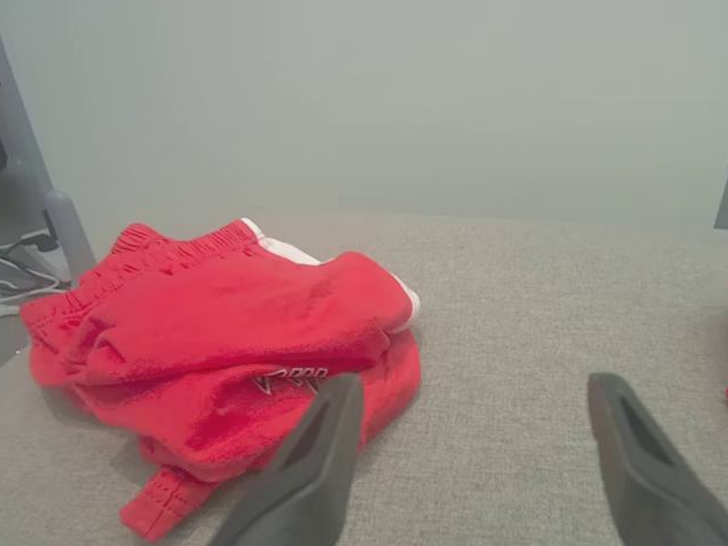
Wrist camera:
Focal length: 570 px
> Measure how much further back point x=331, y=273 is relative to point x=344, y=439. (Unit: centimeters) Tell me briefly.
19.0 centimeters behind.
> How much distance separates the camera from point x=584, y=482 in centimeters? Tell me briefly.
It's roughly 20.5 centimeters from the lens.
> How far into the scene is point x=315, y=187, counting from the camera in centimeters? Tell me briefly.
The camera is 84.8 centimeters from point x=315, y=187.
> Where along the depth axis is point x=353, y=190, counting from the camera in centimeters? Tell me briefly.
Point x=353, y=190 sits about 83.3 centimeters away.
